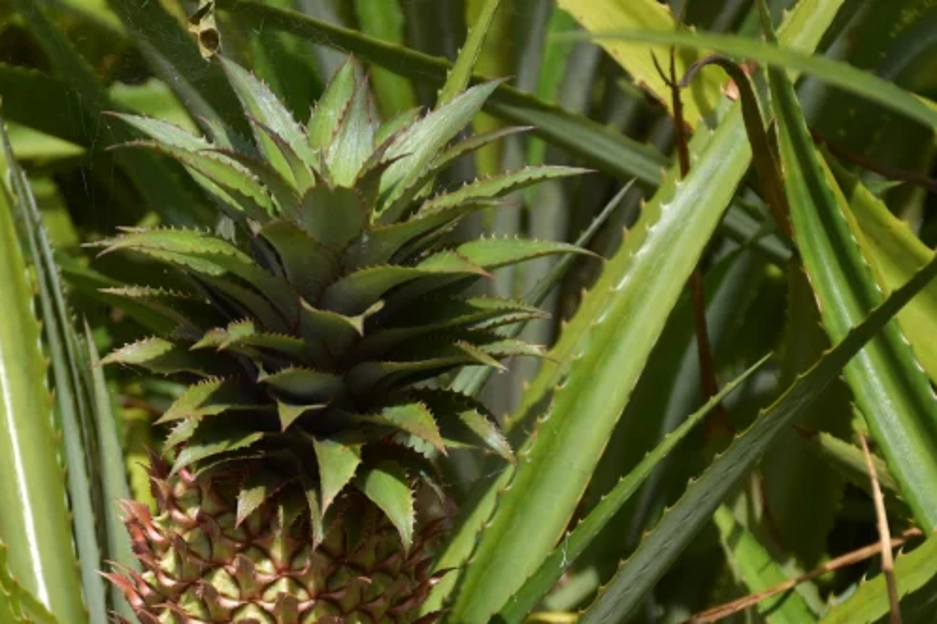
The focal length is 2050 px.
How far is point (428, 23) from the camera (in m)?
0.988
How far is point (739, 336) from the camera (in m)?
1.043
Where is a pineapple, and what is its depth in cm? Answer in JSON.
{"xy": [304, 440], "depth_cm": 72.0}
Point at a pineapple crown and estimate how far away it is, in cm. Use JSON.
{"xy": [330, 298], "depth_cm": 70.9}
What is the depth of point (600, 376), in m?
0.794
